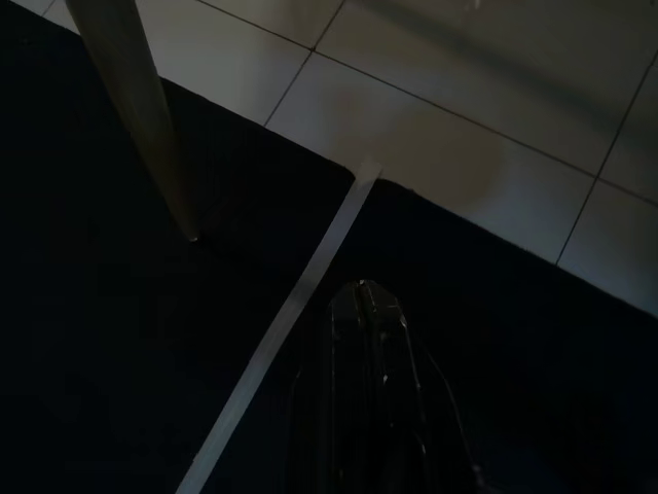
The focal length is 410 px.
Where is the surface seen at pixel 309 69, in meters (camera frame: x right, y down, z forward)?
(-0.030, -0.276, 0.635)

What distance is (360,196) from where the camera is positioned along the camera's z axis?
21.70 inches

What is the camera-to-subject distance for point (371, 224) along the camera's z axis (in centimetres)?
53.0

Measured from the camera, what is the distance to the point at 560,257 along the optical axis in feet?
1.807

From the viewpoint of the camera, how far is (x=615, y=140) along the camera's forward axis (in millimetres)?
608

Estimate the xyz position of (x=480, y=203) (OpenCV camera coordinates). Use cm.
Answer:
(20.9, -6.2, 56.8)

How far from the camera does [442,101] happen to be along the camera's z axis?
618 millimetres

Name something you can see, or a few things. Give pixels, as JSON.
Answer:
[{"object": "table leg", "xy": [135, 114]}, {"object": "black floor mat", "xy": [94, 360]}]

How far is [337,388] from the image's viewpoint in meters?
0.070

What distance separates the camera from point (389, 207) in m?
0.538

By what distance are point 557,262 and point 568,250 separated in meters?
0.026

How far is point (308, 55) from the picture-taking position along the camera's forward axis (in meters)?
0.642

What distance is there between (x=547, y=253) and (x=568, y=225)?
57mm
